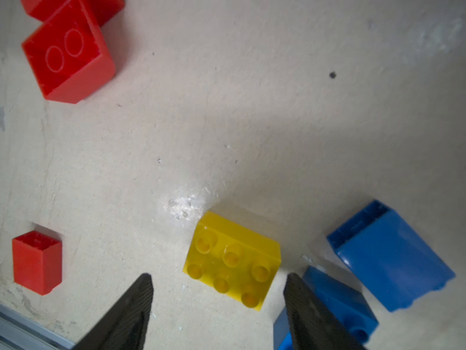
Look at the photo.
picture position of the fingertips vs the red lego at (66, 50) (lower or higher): Lower.
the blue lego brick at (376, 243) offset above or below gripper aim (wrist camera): 2cm up.
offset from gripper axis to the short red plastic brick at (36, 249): 14cm to the left, 3cm down.
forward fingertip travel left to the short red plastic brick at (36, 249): 5cm.
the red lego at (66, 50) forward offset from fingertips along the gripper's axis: 7cm.
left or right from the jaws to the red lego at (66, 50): Left.
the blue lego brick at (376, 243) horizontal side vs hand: Right.
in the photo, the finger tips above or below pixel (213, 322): Above.
